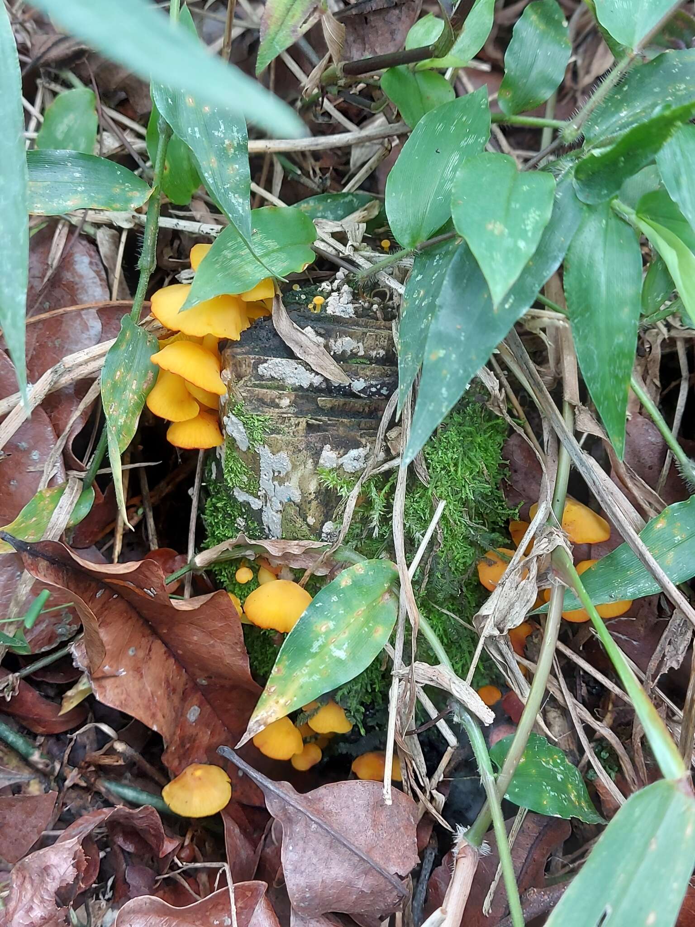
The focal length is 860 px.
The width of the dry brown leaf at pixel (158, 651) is 1.6 inches.
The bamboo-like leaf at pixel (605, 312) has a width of 0.5 inches.
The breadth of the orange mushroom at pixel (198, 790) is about 0.7 inches.
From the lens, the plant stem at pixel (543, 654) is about 7.9 inches away.
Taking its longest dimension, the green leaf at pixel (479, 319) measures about 2.4 inches.
